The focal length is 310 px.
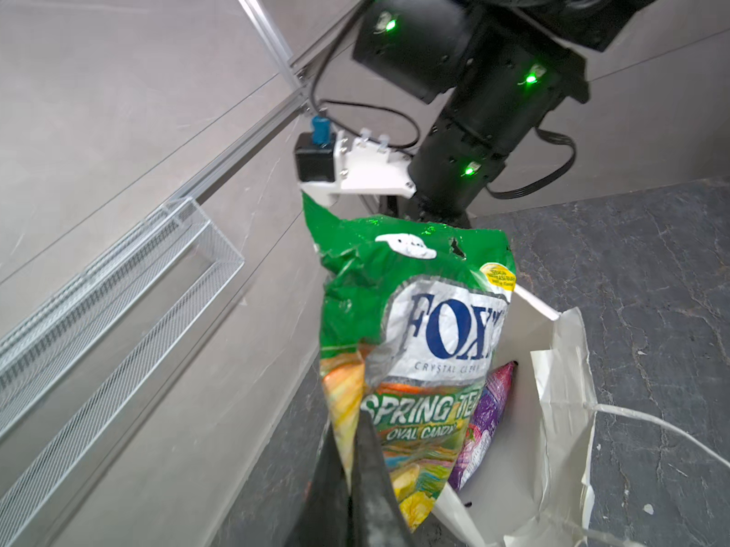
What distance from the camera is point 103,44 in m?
0.463

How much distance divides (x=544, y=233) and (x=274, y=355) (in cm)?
59.7

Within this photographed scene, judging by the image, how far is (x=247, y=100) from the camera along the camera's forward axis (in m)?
0.648

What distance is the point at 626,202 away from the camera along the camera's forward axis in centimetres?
55.1

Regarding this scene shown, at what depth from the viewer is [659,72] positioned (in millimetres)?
481

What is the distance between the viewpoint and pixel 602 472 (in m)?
0.344

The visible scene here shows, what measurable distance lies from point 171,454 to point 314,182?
54.4cm

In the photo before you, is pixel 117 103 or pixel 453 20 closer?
pixel 453 20

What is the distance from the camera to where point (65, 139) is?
1.401ft

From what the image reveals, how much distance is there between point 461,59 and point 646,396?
16.05 inches

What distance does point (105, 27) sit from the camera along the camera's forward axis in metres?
0.465

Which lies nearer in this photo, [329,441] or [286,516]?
[329,441]

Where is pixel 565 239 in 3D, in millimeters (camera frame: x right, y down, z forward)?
(359, -59, 568)

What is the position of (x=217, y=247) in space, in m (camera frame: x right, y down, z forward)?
(-0.261, -0.044, 0.528)

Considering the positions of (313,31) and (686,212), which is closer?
(686,212)

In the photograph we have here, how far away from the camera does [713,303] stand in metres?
0.393

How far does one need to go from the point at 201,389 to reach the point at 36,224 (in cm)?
34.4
